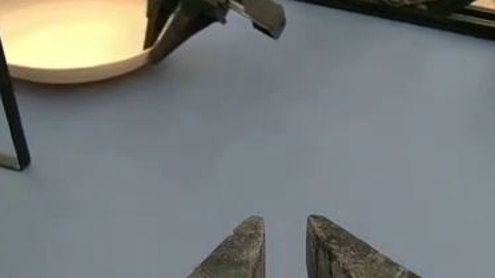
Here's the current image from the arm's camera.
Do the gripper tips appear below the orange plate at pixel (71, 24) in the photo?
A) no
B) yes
B)
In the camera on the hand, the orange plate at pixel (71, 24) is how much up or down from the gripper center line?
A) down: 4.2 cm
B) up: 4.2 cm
B)
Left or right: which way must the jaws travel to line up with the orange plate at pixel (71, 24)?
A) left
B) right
A)
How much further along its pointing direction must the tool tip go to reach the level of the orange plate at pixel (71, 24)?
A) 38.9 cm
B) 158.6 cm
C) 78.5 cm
A)
